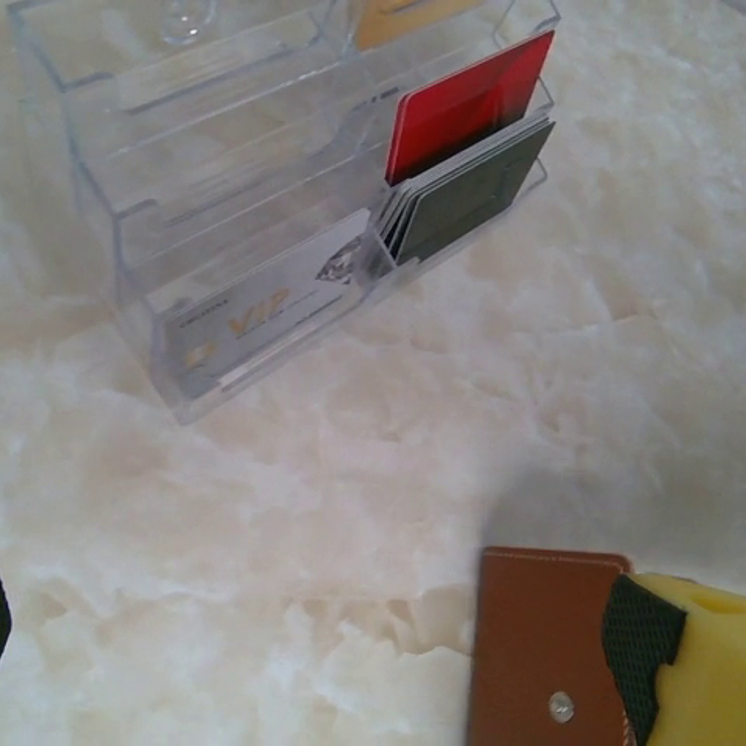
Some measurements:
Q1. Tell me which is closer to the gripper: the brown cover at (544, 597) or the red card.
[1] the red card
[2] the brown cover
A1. [2]

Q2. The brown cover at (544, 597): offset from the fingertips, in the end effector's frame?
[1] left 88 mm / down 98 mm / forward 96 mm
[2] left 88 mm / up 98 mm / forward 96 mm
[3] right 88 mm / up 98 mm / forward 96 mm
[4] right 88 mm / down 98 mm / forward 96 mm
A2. [4]

